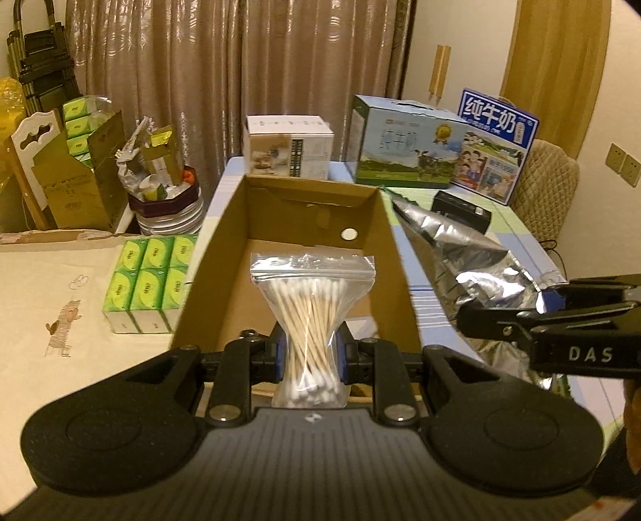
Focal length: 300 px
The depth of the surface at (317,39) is 1212 millimetres.
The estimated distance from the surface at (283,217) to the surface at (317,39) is 1248 millimetres.
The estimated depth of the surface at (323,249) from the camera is 505 millimetres.
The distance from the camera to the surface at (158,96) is 1279 millimetres.
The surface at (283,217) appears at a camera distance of 479 millimetres.
